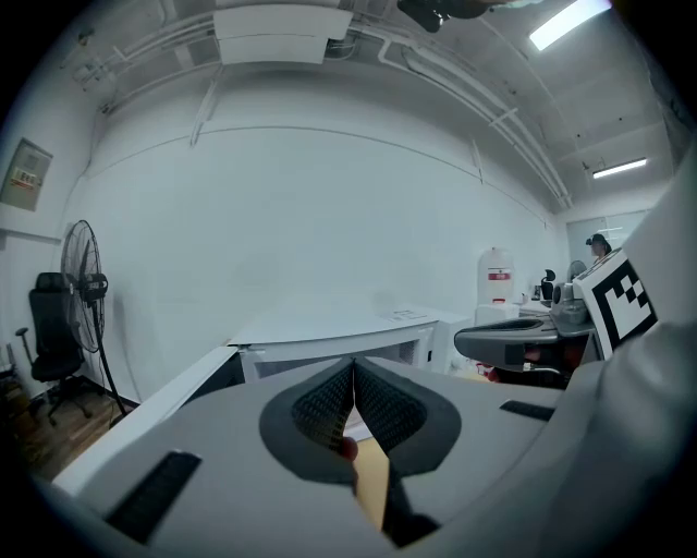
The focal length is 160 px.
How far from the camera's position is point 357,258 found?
953 mm

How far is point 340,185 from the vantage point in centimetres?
92.8

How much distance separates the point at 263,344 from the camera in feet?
0.62

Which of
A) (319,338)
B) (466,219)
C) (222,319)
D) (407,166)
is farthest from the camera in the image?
(466,219)

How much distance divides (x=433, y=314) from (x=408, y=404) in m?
0.30

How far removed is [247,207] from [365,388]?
101.7 centimetres

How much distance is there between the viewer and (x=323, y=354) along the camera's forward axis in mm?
215

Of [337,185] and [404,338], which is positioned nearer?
[404,338]

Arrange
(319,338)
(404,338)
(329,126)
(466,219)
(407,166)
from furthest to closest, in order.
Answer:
(466,219) → (407,166) → (329,126) → (404,338) → (319,338)

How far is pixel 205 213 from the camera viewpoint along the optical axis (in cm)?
72.2

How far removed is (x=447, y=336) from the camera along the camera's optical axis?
0.26 meters

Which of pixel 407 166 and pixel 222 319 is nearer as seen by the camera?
pixel 222 319

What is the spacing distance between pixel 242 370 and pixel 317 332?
0.11 meters

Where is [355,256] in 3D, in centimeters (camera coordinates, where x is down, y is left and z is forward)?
(-12.6, -3.5, 95.0)

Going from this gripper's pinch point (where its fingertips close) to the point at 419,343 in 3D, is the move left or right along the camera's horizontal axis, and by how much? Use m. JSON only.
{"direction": "right", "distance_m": 0.121}

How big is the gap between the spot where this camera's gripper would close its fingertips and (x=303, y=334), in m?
0.14

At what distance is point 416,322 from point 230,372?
0.929ft

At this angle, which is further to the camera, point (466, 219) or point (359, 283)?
point (466, 219)

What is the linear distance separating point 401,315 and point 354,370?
0.25m

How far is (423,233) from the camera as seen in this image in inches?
42.47

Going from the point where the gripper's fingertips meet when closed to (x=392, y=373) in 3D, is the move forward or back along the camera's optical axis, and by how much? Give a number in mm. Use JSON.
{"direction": "back", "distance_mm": 25}

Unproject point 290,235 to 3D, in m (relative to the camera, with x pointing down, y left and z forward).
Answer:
(-0.231, 0.324, 0.854)

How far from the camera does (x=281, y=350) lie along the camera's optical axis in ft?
0.65

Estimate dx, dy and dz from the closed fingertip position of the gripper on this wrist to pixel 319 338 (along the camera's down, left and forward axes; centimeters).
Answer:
(2.7, 4.8, 10.1)

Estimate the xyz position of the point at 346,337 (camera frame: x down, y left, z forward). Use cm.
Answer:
(8.4, 0.4, 22.5)

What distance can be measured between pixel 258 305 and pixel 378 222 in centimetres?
84.9

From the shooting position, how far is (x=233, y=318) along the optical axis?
772mm
